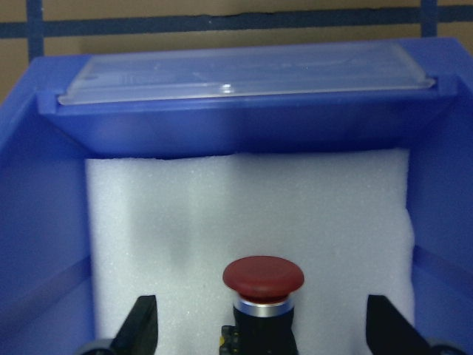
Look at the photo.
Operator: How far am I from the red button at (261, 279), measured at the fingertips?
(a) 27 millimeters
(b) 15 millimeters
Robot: b
